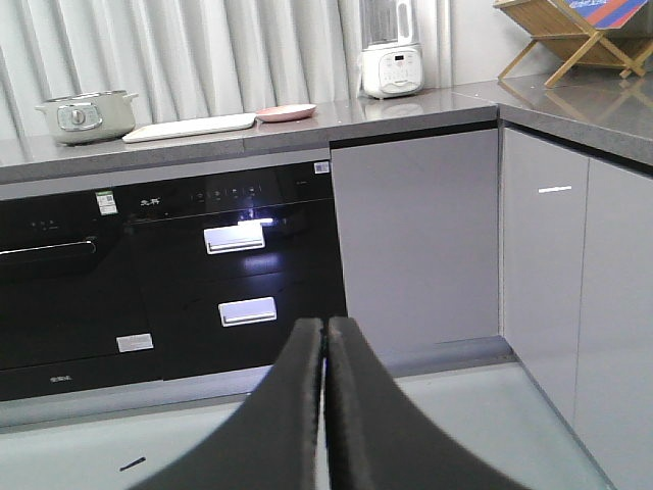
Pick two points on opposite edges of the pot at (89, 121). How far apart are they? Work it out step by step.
Physical span ≈ 13.0 cm
Edges: (85, 94), (92, 140)
Apparent span = √((92 − 85)² + (140 − 94)²) = 47 px
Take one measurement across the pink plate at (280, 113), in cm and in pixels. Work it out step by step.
Physical span ≈ 17.3 cm
Edges: (257, 116), (314, 110)
Apparent span = √((314 − 257)² + (116 − 110)²) = 57 px
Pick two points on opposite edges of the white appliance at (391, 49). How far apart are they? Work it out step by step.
Physical span ≈ 19.5 cm
Edges: (363, 49), (420, 49)
Apparent span = 420 − 363 = 57 px
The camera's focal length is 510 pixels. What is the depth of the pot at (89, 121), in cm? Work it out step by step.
Distance = focal length × physical span ÷ apparent span = 510 × 13.0 ÷ 47 = 141.1 cm
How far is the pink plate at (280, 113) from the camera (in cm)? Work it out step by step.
Distance = focal length × physical span ÷ apparent span = 510 × 17.3 ÷ 57 = 154.8 cm
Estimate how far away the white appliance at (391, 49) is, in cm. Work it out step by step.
Distance = focal length × physical span ÷ apparent span = 510 × 19.5 ÷ 57 = 174.5 cm
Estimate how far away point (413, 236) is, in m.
1.474
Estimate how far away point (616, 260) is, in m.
0.917
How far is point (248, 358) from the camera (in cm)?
158.8
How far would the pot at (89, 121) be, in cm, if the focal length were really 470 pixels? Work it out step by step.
Distance = focal length × physical span ÷ apparent span = 470 × 13.0 ÷ 47 = 130.0 cm
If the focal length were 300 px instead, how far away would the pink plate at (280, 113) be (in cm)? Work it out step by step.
Distance = focal length × physical span ÷ apparent span = 300 × 17.3 ÷ 57 = 91.1 cm
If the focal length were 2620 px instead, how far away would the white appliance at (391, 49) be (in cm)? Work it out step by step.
Distance = focal length × physical span ÷ apparent span = 2620 × 19.5 ÷ 57 = 896.3 cm
